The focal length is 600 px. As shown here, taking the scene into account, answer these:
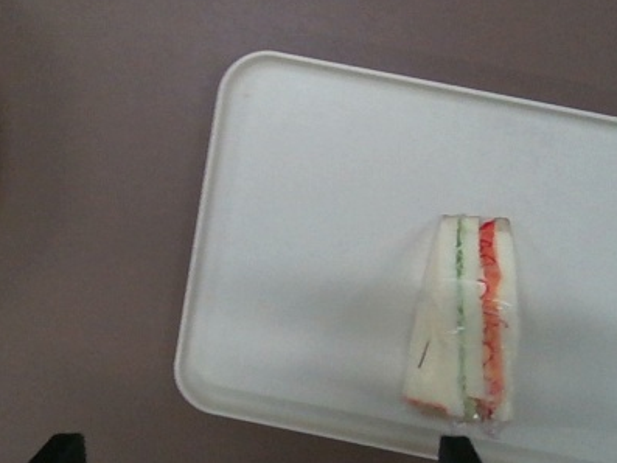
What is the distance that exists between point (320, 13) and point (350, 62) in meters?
0.039

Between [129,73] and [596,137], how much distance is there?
324mm

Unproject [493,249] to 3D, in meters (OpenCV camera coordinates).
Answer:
(0.128, 0.013, 0.415)

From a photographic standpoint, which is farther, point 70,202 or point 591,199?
point 70,202

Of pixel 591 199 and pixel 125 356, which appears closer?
pixel 591 199

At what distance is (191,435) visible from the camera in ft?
1.499

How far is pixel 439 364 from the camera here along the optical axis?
1.356ft

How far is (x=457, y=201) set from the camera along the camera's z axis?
41.9 cm

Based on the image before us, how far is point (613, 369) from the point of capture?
425mm

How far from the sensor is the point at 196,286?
0.440m

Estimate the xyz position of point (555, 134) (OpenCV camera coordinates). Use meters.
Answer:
(0.168, -0.066, 0.409)

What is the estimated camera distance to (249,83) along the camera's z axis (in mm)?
419

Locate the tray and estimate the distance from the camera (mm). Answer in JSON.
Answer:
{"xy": [294, 177], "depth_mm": 425}

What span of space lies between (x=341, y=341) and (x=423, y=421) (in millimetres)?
86

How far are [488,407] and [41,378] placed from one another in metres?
0.332

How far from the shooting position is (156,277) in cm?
44.3

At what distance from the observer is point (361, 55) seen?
1.357 ft
